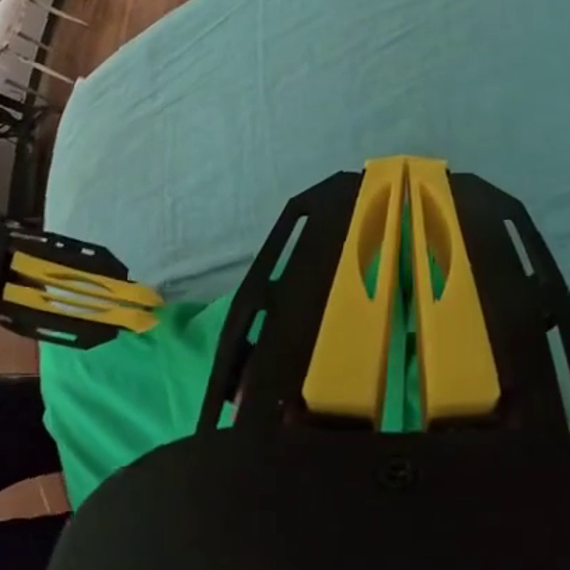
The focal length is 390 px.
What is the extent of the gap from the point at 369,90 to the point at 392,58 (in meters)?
0.027

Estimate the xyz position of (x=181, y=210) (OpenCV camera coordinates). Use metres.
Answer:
(-0.087, -0.057, 0.326)

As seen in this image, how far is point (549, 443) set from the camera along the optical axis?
0.048m

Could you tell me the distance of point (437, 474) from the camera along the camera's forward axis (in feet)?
0.167

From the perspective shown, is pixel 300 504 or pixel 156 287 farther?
pixel 156 287

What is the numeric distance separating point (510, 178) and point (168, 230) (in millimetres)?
268

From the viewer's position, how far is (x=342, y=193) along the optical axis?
100 mm

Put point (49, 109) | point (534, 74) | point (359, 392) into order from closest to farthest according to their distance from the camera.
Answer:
point (359, 392) < point (534, 74) < point (49, 109)

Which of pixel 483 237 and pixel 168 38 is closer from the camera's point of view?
pixel 483 237

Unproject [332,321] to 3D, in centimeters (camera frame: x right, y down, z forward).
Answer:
(0.9, 0.7, 7.8)

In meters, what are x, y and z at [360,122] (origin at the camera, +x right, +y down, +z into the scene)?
(0.045, -0.101, 0.231)

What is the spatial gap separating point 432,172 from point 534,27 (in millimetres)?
166

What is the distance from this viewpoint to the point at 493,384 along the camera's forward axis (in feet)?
0.205

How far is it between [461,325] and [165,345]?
0.290 metres

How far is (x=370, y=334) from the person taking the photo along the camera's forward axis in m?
0.075

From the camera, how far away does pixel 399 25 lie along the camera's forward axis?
0.212m

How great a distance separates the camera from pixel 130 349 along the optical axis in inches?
13.94

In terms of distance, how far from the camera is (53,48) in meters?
2.106

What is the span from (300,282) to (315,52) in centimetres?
23.3

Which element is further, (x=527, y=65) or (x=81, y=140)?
(x=81, y=140)

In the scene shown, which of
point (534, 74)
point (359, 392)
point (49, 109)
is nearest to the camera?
point (359, 392)

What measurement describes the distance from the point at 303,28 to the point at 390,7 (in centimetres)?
7.3

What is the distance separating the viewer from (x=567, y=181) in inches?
6.39
